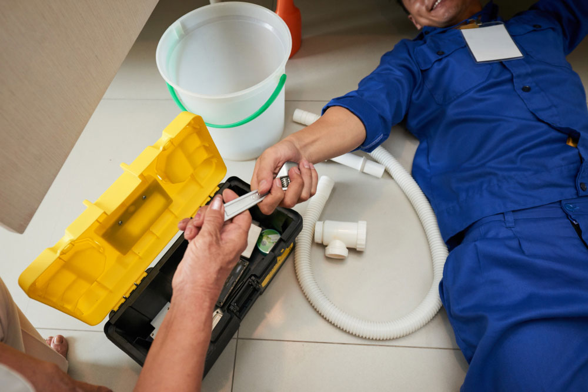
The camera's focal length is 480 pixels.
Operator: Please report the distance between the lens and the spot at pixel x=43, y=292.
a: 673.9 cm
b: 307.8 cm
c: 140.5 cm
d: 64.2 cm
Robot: d
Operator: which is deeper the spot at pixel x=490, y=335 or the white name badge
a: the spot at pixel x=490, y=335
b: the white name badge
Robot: b
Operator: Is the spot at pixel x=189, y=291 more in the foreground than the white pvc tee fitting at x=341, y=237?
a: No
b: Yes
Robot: b
